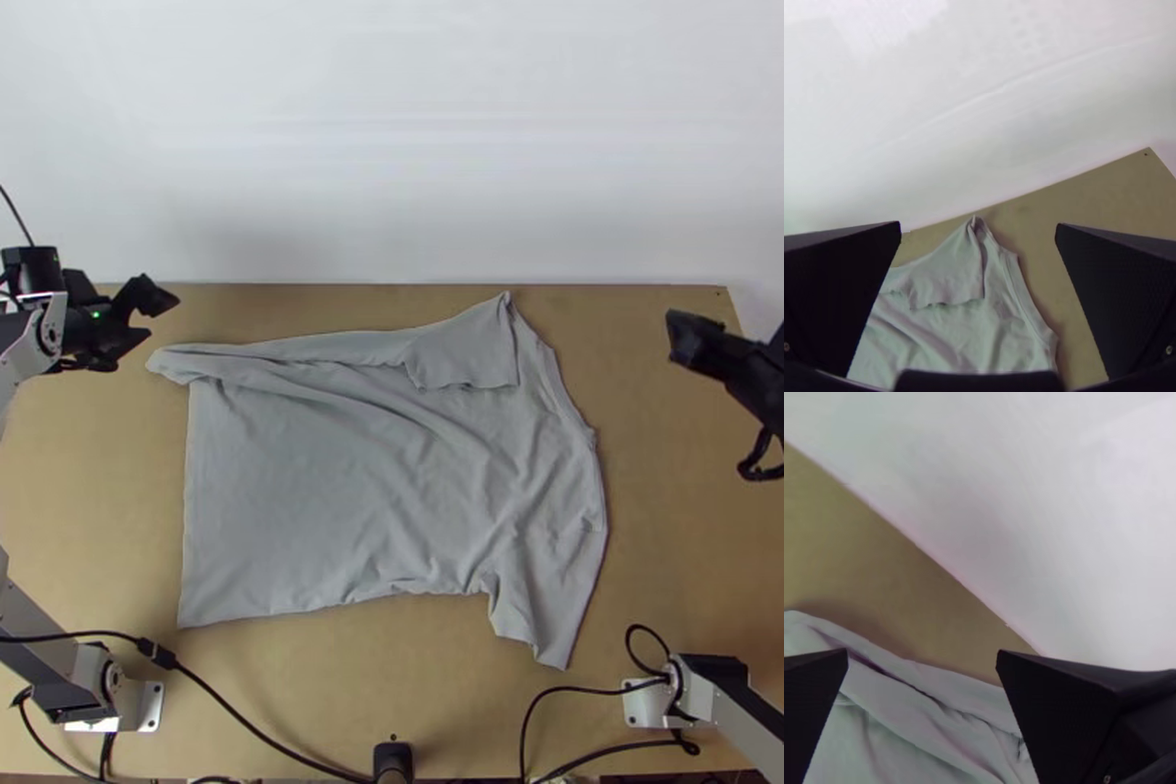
- the depth at pixel (976, 713)? Spell it out.
- Three hundred twenty-six millimetres
- Which one is closer to the lens, the shirt at pixel (909, 712) or pixel (937, 567), in this image?
- The shirt at pixel (909, 712)
- What's the depth of pixel (1024, 700) in this frame? Spell it out.
- Eighty-six millimetres
